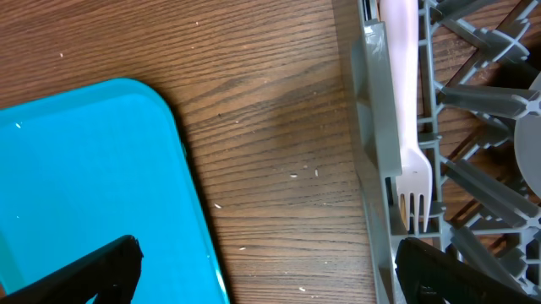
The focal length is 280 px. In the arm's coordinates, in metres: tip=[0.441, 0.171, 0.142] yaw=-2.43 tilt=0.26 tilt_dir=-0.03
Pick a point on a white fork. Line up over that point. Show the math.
White fork: pixel (399, 17)
Going straight down, the gripper lands at: (302, 150)
Gap right in the image ≈ 0.058 m
Gap up in the image ≈ 0.096 m
Image right, in the arm's axes = (cos(yaw), sin(yaw)) = (cos(-2.43), sin(-2.43)) = (-0.757, -0.653)
Image up, in the arm's axes = (-sin(yaw), cos(yaw)) = (0.653, -0.757)
Move = gap right × image right + gap up × image up = 0.058 × (-0.757, -0.653) + 0.096 × (0.653, -0.757) = (0.019, -0.111) m
Target = tip + move = (0.441, 0.171) + (0.019, -0.111) = (0.460, 0.060) m
Distance to move = √(0.019² + (-0.111)²) = 0.113 m
Lined up to begin with (within 0.02 m)? 0.113 ≥ 0.02, so no
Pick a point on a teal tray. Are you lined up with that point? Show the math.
Teal tray: pixel (96, 184)
Going straight down, the gripper lands at: (302, 150)
Gap right in the image ≈ -0.215 m
Gap up in the image ≈ -0.050 m
Image right, in the arm's axes = (cos(yaw), sin(yaw)) = (cos(-2.43), sin(-2.43)) = (-0.757, -0.653)
Image up, in the arm's axes = (-sin(yaw), cos(yaw)) = (0.653, -0.757)
Move = gap right × image right + gap up × image up = -0.215 × (-0.757, -0.653) + (-0.050) × (0.653, -0.757) = (0.130, 0.178) m
Target = tip + move = (0.441, 0.171) + (0.130, 0.178) = (0.571, 0.349) m
Distance to move = √(0.130² + 0.178²) = 0.220 m
Lined up (within 0.02 m)? 0.220 ≥ 0.02, so no
